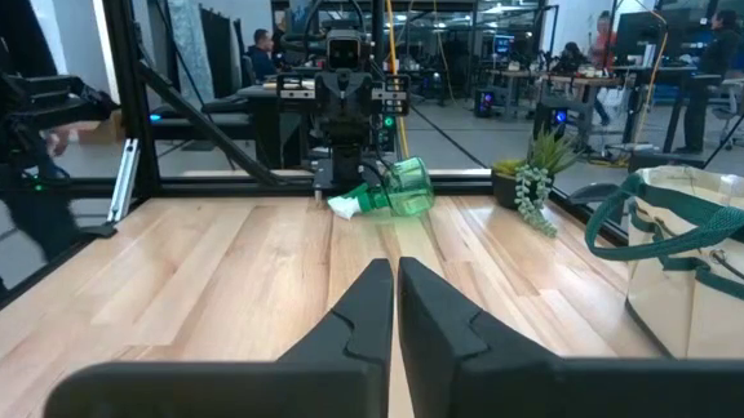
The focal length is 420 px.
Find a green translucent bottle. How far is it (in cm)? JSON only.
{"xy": [403, 194], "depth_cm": 67.6}
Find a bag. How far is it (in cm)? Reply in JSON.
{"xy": [696, 253], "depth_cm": 29.3}
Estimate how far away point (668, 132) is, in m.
4.388
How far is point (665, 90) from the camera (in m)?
4.524
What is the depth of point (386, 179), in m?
0.684
